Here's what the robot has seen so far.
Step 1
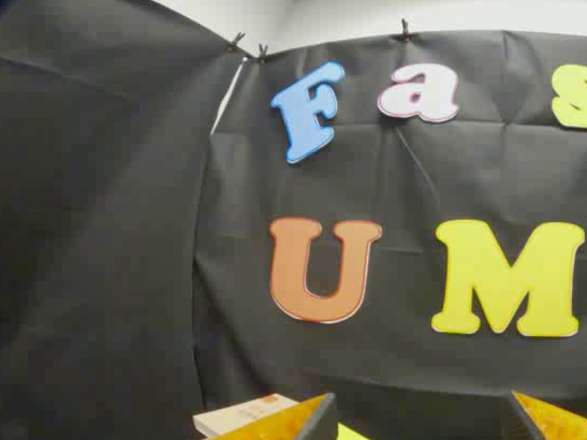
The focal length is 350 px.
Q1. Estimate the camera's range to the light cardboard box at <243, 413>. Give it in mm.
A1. ~677 mm

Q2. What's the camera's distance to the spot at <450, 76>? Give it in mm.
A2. ~825 mm

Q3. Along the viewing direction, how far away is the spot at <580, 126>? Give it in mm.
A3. ~606 mm

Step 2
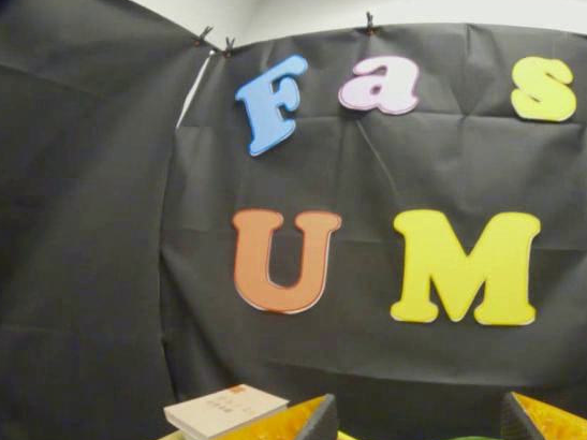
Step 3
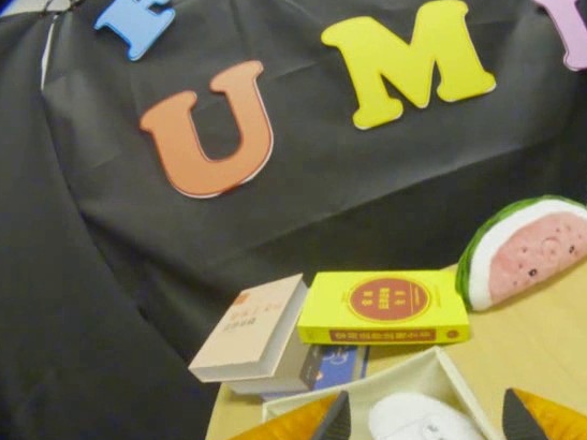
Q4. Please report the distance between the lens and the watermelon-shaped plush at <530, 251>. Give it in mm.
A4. ~441 mm

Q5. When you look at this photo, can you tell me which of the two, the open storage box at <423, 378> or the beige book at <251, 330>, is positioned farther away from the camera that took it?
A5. The beige book

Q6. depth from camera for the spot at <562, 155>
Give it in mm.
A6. ~656 mm

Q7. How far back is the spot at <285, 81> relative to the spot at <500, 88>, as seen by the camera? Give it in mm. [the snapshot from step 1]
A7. ~416 mm

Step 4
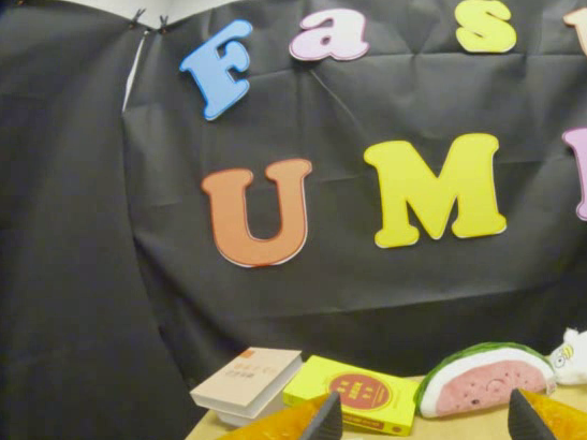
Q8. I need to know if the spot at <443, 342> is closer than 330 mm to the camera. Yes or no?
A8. No

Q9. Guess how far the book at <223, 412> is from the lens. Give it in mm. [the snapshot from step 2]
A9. ~658 mm

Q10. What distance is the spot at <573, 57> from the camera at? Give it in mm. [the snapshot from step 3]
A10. ~574 mm

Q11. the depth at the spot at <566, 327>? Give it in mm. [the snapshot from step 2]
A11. ~561 mm

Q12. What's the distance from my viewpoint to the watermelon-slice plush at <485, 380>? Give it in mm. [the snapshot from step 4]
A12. ~508 mm

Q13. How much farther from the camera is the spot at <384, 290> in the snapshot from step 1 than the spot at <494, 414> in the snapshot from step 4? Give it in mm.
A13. 305 mm

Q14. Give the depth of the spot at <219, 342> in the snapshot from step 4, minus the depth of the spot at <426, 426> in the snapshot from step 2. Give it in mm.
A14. 371 mm

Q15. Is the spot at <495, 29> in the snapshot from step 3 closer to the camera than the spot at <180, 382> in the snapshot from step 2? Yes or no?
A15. Yes

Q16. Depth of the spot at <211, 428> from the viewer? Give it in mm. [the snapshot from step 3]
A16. ~532 mm

